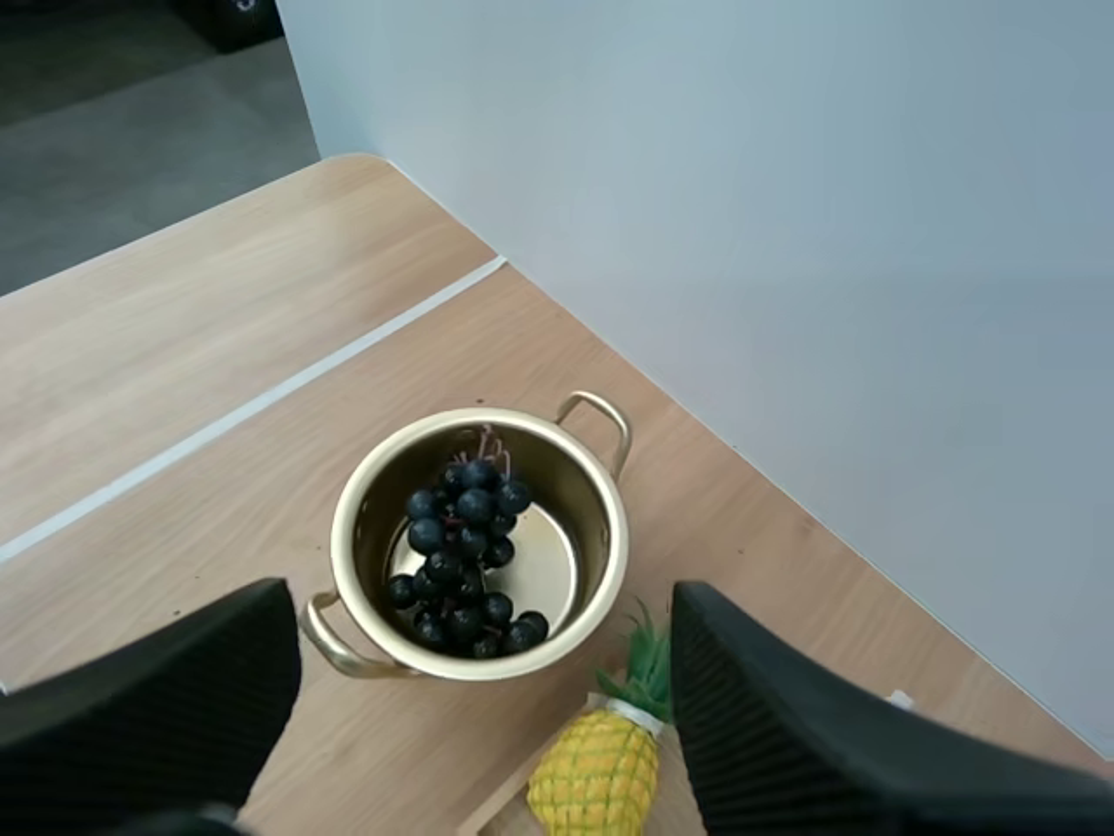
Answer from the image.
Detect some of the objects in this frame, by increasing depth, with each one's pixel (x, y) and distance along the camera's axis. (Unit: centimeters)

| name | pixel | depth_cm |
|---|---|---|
| yellow toy pineapple | [601, 775] | 31.8 |
| wooden board | [409, 755] | 37.7 |
| gold metal pot | [570, 565] | 44.0 |
| wooden board | [108, 363] | 50.7 |

